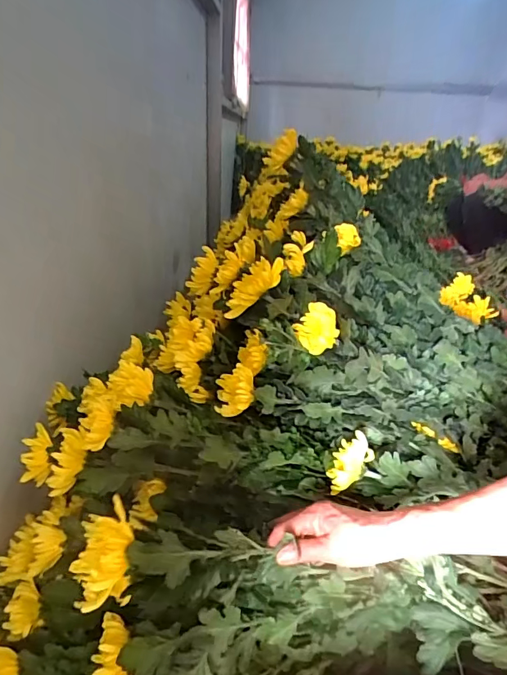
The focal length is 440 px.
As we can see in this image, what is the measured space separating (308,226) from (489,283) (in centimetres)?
182.6

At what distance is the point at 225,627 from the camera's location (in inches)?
18.91

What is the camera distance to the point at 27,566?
518mm

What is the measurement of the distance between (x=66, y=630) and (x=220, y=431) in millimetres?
283

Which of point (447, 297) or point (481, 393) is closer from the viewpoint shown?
point (481, 393)

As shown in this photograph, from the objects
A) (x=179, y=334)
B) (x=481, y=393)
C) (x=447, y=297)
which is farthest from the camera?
(x=447, y=297)

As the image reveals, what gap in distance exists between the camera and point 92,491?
498 millimetres

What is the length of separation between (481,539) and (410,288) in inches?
16.40

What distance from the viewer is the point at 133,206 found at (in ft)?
5.424

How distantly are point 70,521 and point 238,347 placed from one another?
308 mm

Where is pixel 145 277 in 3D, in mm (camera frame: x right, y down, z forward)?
(-408, -229, 1663)

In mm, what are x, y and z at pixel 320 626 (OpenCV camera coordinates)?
(80, 348, 526)

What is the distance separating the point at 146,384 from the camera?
55.5cm

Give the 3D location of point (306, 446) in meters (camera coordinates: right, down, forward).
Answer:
(0.067, 0.138, 0.555)

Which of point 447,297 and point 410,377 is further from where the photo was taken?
point 447,297

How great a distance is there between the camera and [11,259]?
149.1 centimetres

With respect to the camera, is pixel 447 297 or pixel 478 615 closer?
pixel 478 615

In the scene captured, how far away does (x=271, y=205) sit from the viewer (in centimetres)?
163.7

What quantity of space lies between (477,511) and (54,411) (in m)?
0.622

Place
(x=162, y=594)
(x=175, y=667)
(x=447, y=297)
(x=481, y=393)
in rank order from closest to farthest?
(x=162, y=594), (x=175, y=667), (x=481, y=393), (x=447, y=297)

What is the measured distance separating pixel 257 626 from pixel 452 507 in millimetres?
262

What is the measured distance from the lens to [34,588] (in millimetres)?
542

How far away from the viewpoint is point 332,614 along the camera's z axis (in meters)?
0.507
